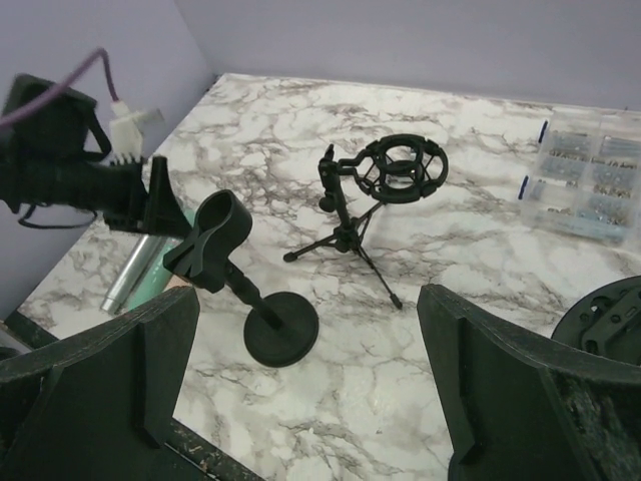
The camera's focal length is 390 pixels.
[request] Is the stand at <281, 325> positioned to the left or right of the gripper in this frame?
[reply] left
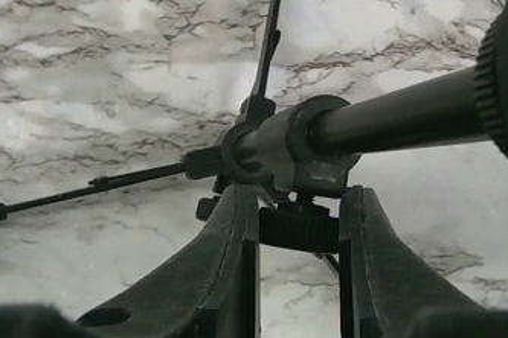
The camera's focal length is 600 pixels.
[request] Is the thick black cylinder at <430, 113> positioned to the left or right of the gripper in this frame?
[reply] right
